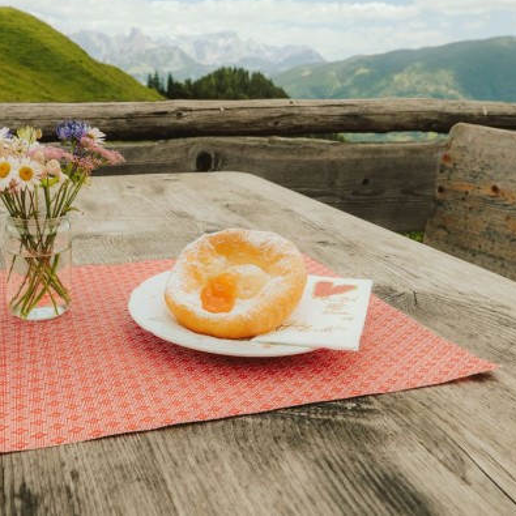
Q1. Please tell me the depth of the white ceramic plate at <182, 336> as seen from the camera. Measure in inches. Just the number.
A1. 28.5

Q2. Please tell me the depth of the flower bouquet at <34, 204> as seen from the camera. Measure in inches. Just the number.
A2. 30.1

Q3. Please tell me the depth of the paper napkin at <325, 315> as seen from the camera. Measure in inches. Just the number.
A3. 29.9

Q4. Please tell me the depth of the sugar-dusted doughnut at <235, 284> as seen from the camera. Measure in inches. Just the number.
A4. 30.1

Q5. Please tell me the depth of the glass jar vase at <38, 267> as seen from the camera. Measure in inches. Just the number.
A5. 31.2

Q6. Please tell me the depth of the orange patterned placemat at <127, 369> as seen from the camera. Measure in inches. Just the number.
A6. 27.8

